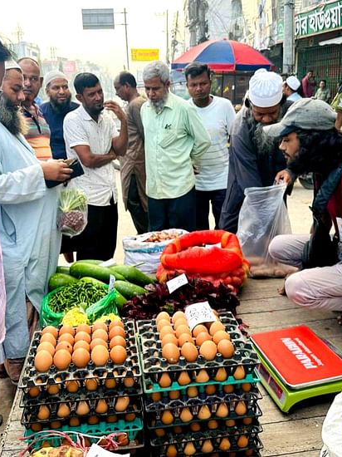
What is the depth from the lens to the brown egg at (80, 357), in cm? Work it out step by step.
Edge pixels: (81, 347), (81, 368)
Actual span parallel to the image plane ≈ 7.4 cm
Apparent span = 368 - 347 = 21 px
Focal length ≈ 440 px
Distance from the camera = focal length × actual span / apparent span = 440 × 7.4 / 21 = 155.0 cm
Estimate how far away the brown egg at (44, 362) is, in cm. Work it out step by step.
Edge pixels: (43, 350), (43, 372)
Actual span parallel to the image plane ≈ 8.0 cm
Apparent span = 372 - 350 = 22 px
Distance from the camera = focal length × actual span / apparent span = 440 × 8.0 / 22 = 160.0 cm
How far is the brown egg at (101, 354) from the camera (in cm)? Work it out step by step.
Edge pixels: (99, 344), (99, 366)
Actual span parallel to the image plane ≈ 7.9 cm
Apparent span = 366 - 344 = 22 px
Distance from the camera = focal length × actual span / apparent span = 440 × 7.9 / 22 = 158.0 cm
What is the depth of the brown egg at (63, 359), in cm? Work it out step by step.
Edge pixels: (62, 348), (62, 370)
Actual span parallel to the image plane ≈ 7.8 cm
Apparent span = 370 - 348 = 22 px
Distance from the camera = focal length × actual span / apparent span = 440 × 7.8 / 22 = 156.0 cm
